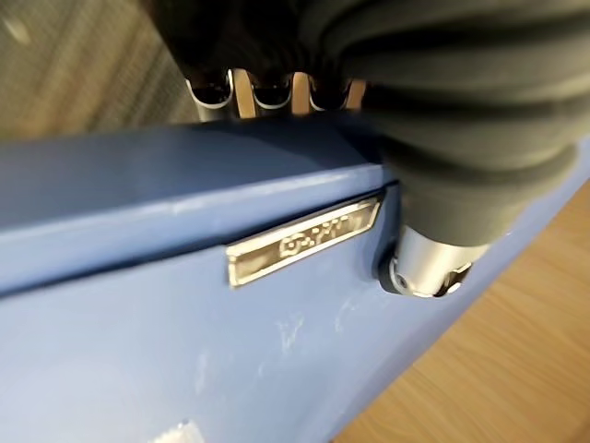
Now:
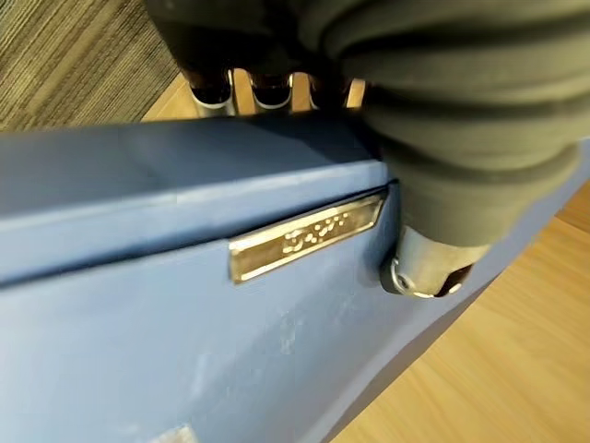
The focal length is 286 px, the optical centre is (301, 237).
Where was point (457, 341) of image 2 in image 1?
[524, 257]
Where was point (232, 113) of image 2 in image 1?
on the gripper
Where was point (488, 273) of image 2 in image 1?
hidden
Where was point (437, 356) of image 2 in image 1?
[508, 274]
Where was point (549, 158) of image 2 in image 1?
on the gripper
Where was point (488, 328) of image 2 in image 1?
[549, 239]
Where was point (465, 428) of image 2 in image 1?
[547, 325]
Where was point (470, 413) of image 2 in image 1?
[549, 311]
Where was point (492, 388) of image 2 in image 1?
[564, 287]
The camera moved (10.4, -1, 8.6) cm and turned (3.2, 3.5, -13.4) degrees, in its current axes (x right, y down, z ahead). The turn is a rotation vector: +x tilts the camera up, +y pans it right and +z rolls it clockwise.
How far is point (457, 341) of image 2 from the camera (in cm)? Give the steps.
Match in image 1: (524, 257)
Lens distortion: small
Corrected for the turn = (524, 257) rotated by (-3.2, -3.5, 13.4) degrees = (487, 319)
Shift in x = 487 - 457 = 30 px
Pixels from centre = 487 - 301 = 186 px
Depth = (focal length × move right - pixels from centre × move ahead) / shift = (286 × 10.4 - 186 × 8.6) / 30 = (2974.4 - 1599.6) / 30 = 1374.8 / 30 = 45.8 cm
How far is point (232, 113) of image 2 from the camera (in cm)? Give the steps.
Match in image 1: it moves with the camera, so can't triangulate
Estimated depth ≈ 10.9 cm
